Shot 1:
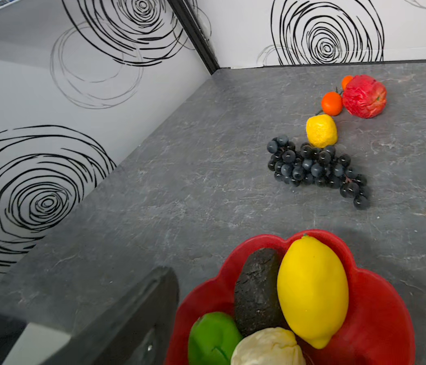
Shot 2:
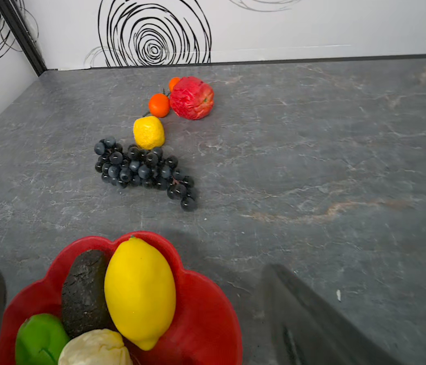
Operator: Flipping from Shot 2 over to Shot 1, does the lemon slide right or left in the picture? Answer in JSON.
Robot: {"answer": "right"}
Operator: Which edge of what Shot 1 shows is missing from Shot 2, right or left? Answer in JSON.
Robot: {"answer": "left"}
